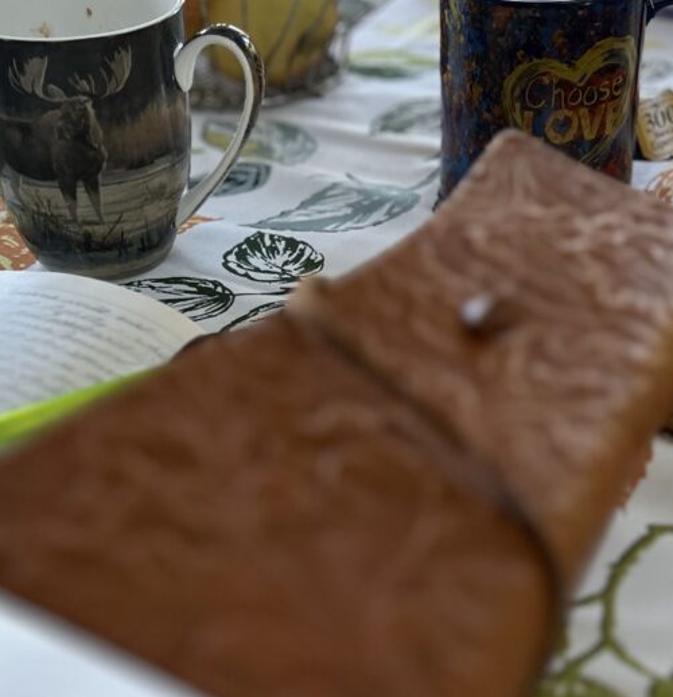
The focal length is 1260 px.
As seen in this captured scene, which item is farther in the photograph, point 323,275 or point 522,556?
point 323,275

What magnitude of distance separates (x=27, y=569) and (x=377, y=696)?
77mm

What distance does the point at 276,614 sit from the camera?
0.26m

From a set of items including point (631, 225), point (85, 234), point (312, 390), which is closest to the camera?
point (312, 390)

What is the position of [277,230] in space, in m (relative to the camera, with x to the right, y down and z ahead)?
(-0.03, -0.06, 0.61)

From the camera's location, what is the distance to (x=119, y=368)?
0.44 metres

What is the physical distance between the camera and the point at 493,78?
533 millimetres

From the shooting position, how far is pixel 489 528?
0.28m

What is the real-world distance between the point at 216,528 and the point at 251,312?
10.5 inches

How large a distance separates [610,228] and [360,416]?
0.11 metres

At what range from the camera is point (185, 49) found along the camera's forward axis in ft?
1.78

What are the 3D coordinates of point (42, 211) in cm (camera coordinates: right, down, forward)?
(-12, -6, 53)

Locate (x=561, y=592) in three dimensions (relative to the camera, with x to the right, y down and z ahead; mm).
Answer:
(51, 55, 281)

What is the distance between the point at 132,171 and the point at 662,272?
10.2 inches

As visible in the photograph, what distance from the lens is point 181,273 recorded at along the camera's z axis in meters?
0.57

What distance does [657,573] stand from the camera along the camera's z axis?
1.31 ft

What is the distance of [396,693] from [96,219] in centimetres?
34

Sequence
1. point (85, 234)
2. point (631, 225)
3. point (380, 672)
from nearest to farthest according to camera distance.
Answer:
point (380, 672) → point (631, 225) → point (85, 234)

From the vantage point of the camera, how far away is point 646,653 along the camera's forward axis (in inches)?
14.6

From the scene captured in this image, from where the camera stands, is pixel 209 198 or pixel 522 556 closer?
pixel 522 556

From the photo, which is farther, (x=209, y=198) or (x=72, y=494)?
(x=209, y=198)

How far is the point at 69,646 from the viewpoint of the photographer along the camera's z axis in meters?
0.32

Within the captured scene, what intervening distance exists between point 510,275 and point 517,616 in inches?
4.2
